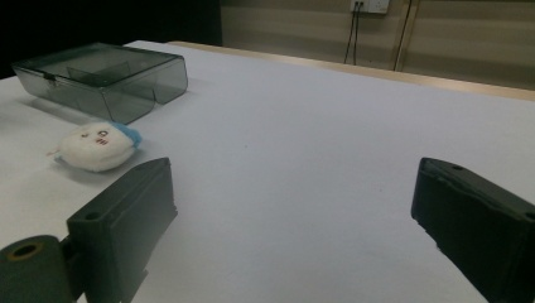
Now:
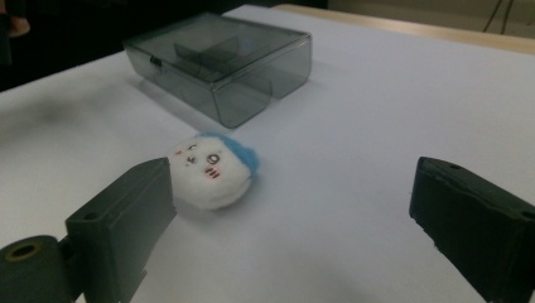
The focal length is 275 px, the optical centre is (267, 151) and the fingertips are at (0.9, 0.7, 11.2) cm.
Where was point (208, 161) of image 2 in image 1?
[98, 135]
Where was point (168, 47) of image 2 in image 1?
[61, 68]
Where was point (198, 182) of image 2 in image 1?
[91, 147]
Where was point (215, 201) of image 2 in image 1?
[105, 160]
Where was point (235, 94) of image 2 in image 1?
[124, 102]
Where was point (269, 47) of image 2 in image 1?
[149, 64]
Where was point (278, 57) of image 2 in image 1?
[157, 71]
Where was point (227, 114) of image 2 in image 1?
[118, 116]
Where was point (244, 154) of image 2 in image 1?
[128, 131]
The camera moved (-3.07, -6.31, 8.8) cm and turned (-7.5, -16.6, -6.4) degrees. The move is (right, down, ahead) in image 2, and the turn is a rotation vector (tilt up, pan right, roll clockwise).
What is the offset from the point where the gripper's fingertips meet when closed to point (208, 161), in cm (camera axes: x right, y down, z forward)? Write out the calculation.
Same point in image 1: (98, 135)
Lens distortion: small
Corrected for the turn = (98, 135) rotated by (7.5, 16.6, 6.4) degrees = (196, 90)
Disparity in y = 90 - 161 = -71 px
Pixels from centre = 90 - 151 = -61 px
Depth = (focal length * move down - pixels from centre * move ahead) / disparity = (275 * (-6.31) - (-61) * 8.8) / (-71) = (-1735.25 - (-536.8)) / (-71) = -1198.45 / (-71) = 16.9 cm
Right of the camera = (x - centre x) * depth / focal length = (208 - 267) * 16.9 / 275 = -3.6 cm
Down from the camera = (y - centre y) * depth / focal length = (161 - 151) * 16.9 / 275 = 0.6 cm
Offset = (right, down, depth) - fingertips = (-3.6, 0.6, 16.9) - (0.9, 0.7, 11.2) = (-4.5, -0.1, 5.7) cm
Would the fingertips close on that exact spot? no
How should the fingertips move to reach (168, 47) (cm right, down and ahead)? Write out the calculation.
Same point in image 1: (61, 68)
Lens distortion: small
Corrected for the turn = (61, 68) rotated by (7.5, 16.6, 6.4) degrees = (170, 26)
Disparity in y = 26 - 47 = -21 px
Pixels from centre = 26 - 151 = -125 px
Depth = (focal length * move down - pixels from centre * move ahead) / disparity = (275 * (-6.31) - (-125) * 8.8) / (-21) = (-1735.25 - (-1100)) / (-21) = -635.25 / (-21) = 30.2 cm
Right of the camera = (x - centre x) * depth / focal length = (168 - 267) * 30.2 / 275 = -10.9 cm
Down from the camera = (y - centre y) * depth / focal length = (47 - 151) * 30.2 / 275 = -11.4 cm
Offset = (right, down, depth) - fingertips = (-10.9, -11.4, 30.2) - (0.9, 0.7, 11.2) = (-11.8, -12.1, 19.0) cm
Would the fingertips close on that exact spot? no
